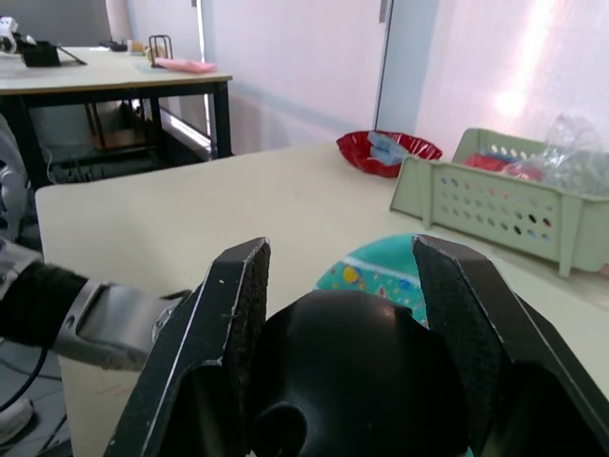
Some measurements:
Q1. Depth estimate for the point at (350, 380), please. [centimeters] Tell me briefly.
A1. Looks like 6.5 cm.

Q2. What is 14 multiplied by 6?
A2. 14 multiplied by 6 is 84.

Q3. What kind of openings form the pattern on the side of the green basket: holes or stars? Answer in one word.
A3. Holes

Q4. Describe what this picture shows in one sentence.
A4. A dark gripper reaches over a pale table that holds a teal patterned item, a red dish and a green basket with plastic packaging in it, with another table in the background.

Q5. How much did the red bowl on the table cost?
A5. The photo doesn't show what the red bowl cost, so I can't tell.

